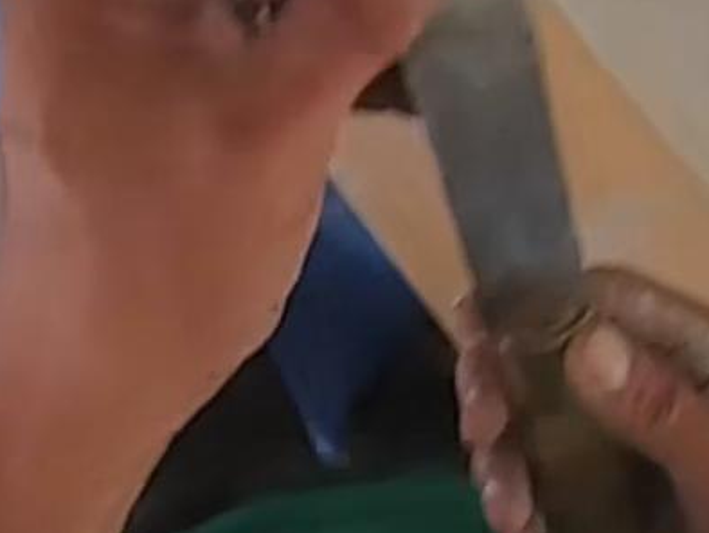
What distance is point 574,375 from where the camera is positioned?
0.328 metres

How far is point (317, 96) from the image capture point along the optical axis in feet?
0.802

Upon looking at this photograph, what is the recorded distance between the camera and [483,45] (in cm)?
29.1

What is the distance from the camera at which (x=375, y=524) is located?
0.459m

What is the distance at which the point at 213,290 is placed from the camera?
251 millimetres

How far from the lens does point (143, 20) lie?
0.823ft

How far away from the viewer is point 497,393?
352 millimetres

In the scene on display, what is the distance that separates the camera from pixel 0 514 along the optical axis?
0.264 m

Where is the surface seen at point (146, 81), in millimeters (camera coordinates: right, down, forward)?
(-41, -37, 244)

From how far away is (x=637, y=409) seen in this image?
0.328 metres

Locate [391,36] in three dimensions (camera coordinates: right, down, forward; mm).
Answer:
(8, -48, 250)
